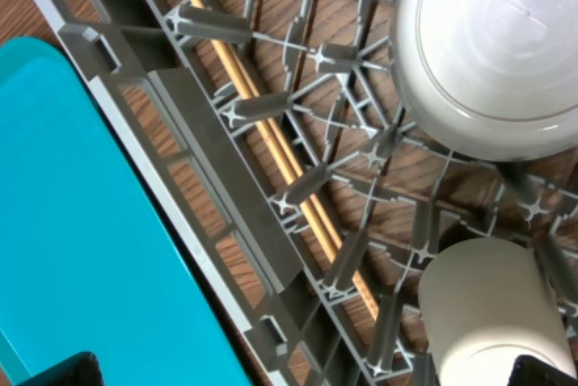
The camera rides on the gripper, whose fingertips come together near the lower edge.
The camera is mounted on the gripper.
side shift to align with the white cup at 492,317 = 83 mm to the right
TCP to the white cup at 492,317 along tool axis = 82 mm
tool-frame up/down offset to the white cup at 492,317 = 45 mm down
